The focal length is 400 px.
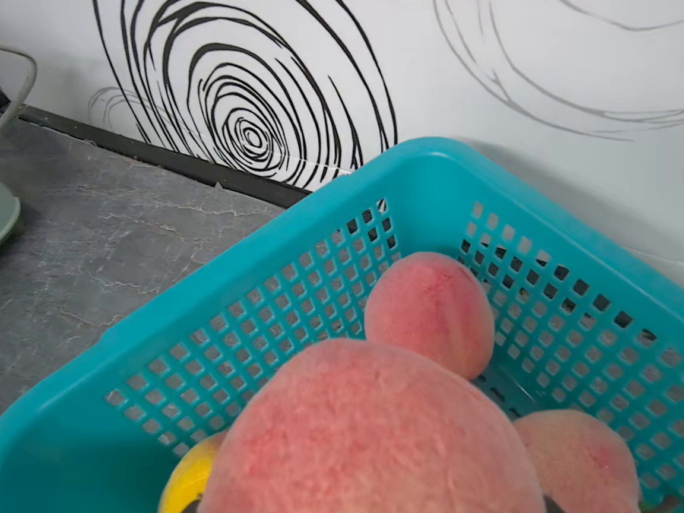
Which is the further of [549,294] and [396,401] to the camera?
[549,294]

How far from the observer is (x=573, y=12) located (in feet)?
0.672

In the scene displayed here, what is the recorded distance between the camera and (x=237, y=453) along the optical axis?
0.082 meters

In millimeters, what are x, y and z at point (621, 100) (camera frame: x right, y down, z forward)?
(166, -86, 222)

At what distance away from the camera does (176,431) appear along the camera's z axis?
217 millimetres

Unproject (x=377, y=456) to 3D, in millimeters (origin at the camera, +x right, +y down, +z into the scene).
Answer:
(7, 33, 71)

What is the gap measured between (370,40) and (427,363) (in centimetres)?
24.4

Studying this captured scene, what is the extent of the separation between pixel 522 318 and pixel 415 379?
0.162m

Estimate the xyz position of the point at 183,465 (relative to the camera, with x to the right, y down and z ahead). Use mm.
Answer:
(-70, 87, 185)

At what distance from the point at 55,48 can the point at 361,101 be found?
0.369m

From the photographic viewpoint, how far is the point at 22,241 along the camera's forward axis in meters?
0.391

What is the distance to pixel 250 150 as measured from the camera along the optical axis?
40.7 cm

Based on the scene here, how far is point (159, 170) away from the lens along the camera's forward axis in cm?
41.9

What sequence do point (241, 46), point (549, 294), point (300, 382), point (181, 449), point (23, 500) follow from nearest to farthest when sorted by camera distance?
point (300, 382) < point (23, 500) < point (549, 294) < point (181, 449) < point (241, 46)

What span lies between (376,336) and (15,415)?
16.0 centimetres

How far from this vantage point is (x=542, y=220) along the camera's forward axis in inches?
7.23

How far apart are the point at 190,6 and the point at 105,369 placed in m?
0.278

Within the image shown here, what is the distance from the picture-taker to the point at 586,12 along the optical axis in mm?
202

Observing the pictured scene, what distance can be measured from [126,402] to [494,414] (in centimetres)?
17.5

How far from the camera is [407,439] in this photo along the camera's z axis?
7.3cm

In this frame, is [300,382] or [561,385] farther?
[561,385]

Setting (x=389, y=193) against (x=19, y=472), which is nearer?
(x=19, y=472)

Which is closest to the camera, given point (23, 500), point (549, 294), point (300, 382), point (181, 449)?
point (300, 382)
